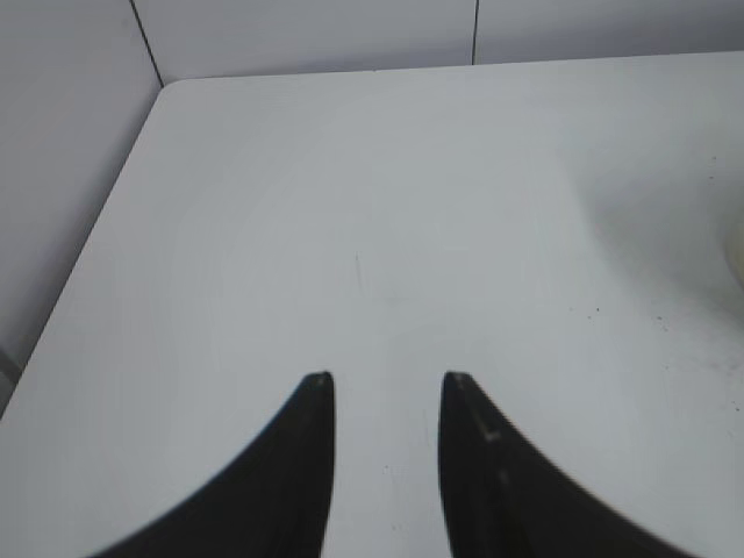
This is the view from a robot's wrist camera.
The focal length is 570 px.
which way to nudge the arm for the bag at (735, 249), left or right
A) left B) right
B
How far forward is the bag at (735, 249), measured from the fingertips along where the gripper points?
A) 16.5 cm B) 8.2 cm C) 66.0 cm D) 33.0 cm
D
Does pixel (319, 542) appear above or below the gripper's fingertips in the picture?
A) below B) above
A
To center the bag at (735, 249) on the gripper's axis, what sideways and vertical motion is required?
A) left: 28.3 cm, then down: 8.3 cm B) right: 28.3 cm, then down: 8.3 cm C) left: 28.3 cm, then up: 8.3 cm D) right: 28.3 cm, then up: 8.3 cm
B
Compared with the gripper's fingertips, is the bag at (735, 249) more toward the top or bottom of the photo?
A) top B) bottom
A
